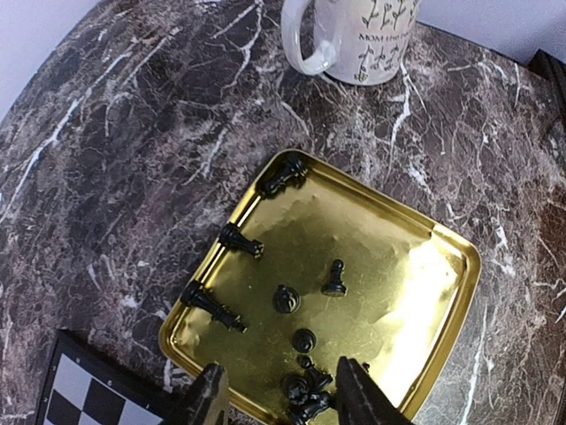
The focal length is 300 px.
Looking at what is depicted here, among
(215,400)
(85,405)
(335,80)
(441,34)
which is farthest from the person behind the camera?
(441,34)

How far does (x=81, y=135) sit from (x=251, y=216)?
0.202 meters

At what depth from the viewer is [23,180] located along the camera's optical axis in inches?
9.74

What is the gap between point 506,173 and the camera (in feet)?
0.726

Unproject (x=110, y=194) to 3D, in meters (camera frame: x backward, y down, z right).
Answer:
(-0.234, -0.016, -0.142)

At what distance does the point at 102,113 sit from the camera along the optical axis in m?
0.267

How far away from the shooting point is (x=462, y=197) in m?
0.216

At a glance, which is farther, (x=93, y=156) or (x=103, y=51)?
(x=103, y=51)

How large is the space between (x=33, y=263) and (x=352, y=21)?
340 mm

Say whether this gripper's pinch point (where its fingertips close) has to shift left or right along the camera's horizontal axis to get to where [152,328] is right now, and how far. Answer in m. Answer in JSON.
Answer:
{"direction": "left", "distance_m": 0.091}

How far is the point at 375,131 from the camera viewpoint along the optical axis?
9.48 inches

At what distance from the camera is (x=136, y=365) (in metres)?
0.186

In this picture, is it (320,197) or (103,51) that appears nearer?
(320,197)

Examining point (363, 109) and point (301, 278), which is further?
point (363, 109)

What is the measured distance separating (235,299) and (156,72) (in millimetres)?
244

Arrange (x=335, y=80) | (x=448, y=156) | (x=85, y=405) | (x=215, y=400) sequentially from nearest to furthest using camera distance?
(x=215, y=400), (x=85, y=405), (x=448, y=156), (x=335, y=80)

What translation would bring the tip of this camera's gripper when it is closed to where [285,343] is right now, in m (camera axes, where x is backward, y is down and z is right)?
(-0.095, 0.031, 0.004)

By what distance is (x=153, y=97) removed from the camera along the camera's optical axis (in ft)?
0.880

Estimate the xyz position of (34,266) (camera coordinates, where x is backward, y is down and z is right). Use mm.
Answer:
(-214, 48, -220)

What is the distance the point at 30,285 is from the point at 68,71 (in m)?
0.272

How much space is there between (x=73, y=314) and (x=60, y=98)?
0.835ft

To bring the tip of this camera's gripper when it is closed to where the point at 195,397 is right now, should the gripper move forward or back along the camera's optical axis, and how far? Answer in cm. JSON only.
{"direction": "back", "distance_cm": 2.6}

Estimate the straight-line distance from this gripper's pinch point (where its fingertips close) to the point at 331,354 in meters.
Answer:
0.104

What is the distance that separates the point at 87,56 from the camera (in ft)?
1.013

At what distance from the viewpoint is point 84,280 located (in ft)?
0.686

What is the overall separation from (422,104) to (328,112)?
9.4 centimetres

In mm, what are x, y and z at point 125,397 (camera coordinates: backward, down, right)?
(-162, 125, -102)
